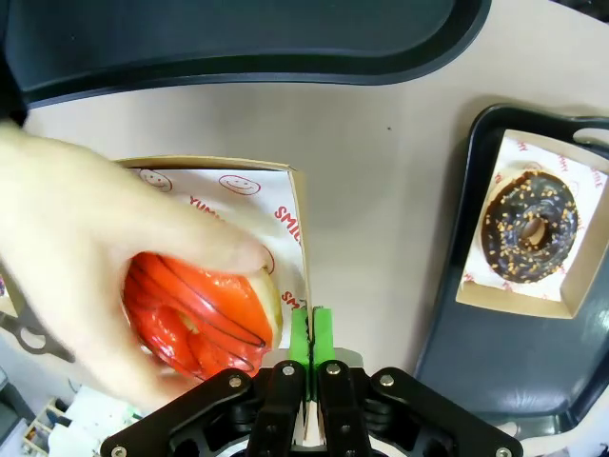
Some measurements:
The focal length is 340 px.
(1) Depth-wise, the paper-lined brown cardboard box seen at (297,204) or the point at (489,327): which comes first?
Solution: The paper-lined brown cardboard box seen at (297,204).
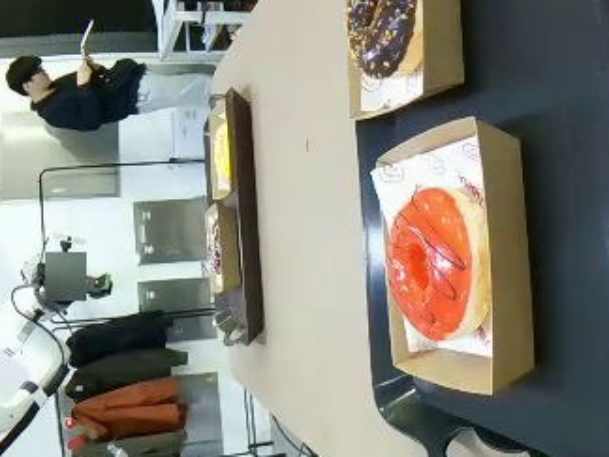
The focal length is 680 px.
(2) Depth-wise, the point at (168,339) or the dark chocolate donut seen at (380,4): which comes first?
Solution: The dark chocolate donut seen at (380,4).
